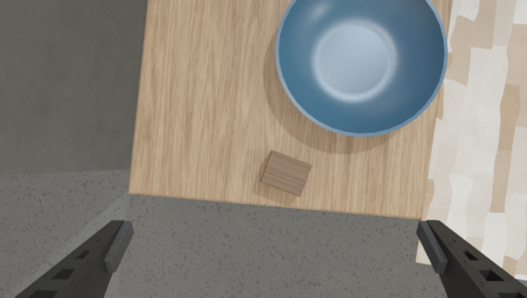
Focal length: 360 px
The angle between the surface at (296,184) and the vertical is 90°.
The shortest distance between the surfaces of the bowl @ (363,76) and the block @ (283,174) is 3.3 cm.
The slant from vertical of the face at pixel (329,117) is 45°.
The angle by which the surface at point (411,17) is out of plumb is 48°.
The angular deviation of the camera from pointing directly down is 2°.
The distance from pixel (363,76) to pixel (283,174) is 11.8 cm.
